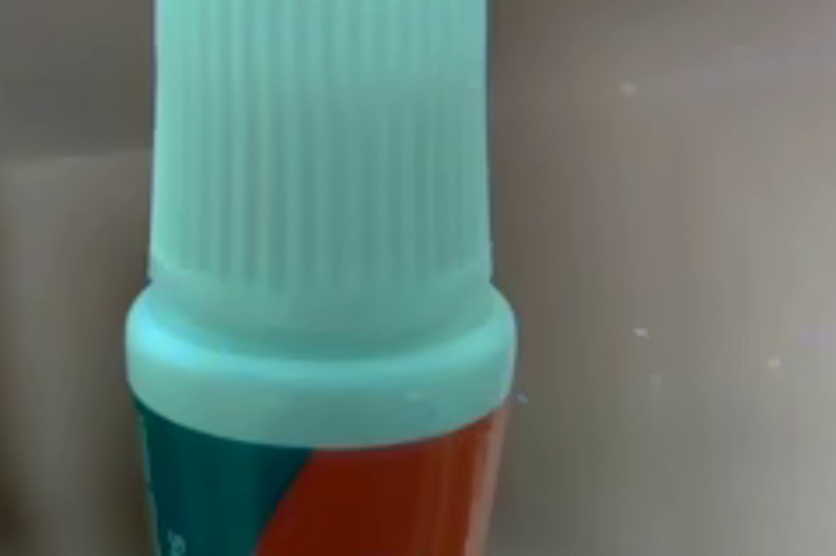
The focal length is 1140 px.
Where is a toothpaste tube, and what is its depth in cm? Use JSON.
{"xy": [320, 316], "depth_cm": 5.6}
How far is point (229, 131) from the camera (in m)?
0.06
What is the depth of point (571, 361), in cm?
16.6
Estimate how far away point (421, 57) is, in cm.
5.6
